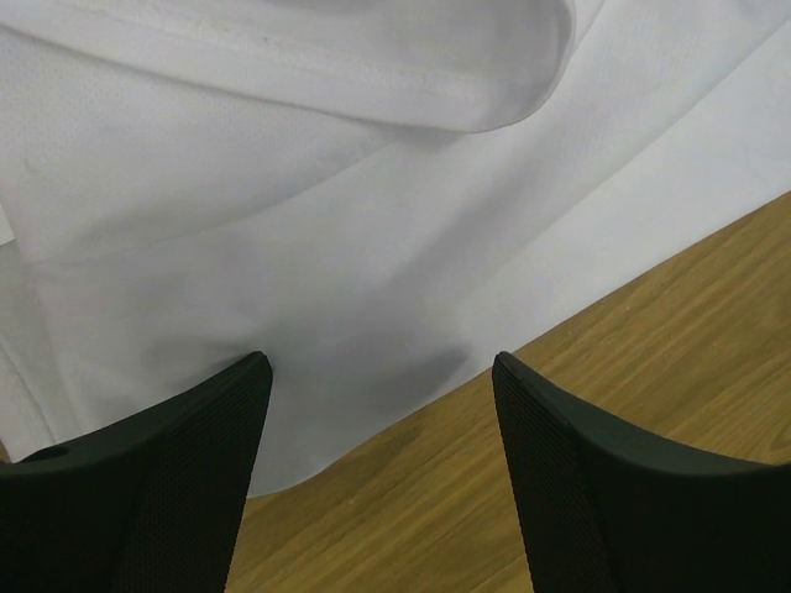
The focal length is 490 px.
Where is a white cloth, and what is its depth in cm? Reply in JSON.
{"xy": [202, 221], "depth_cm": 13.6}
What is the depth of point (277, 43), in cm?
12.9
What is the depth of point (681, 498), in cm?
5.1
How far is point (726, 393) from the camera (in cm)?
21.7
